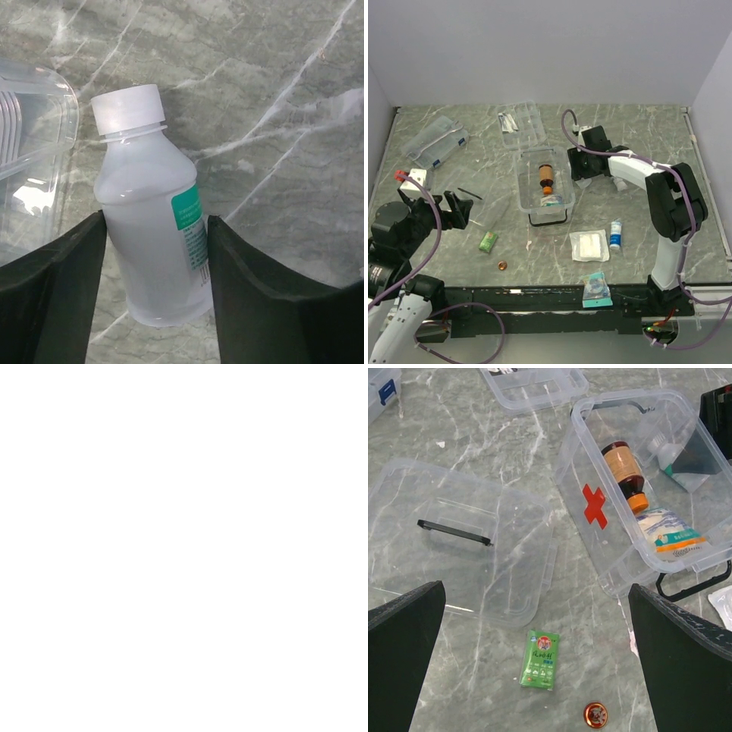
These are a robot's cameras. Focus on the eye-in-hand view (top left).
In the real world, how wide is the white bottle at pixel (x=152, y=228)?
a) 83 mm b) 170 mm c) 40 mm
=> c
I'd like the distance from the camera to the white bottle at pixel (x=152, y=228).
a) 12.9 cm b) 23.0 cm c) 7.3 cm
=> a
